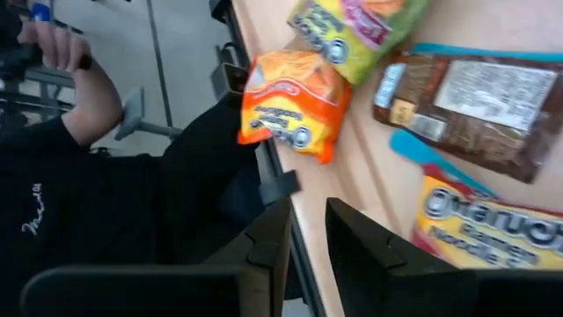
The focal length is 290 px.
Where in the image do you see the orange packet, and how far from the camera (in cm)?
(295, 105), 28.2 cm

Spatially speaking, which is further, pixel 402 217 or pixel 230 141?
pixel 230 141

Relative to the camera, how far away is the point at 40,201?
0.52m

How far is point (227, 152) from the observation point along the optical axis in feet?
2.72

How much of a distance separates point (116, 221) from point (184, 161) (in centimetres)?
24.9

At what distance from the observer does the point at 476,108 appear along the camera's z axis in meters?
0.21

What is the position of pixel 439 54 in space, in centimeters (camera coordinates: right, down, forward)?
(12.5, -8.4, 22.7)

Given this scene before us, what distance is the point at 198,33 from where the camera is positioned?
78.41 inches

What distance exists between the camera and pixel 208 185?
0.81 metres

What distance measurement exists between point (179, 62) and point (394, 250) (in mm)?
2330

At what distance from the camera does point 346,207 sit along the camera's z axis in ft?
0.31

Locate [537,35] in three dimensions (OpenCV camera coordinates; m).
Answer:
(0.177, -0.086, 0.198)

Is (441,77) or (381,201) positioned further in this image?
(381,201)

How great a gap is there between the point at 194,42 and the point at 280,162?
6.436 ft

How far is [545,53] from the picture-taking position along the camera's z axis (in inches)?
7.62

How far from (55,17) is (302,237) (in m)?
4.13

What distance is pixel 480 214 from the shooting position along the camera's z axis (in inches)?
6.81

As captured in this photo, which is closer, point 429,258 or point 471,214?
point 429,258
